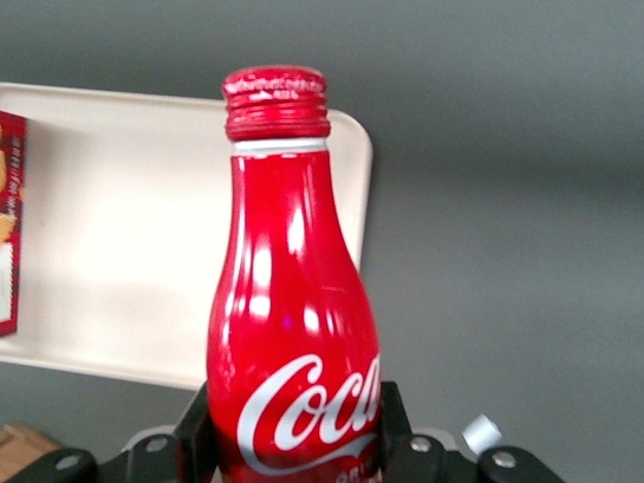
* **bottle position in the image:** (293, 330)
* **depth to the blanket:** No blanket in this image.
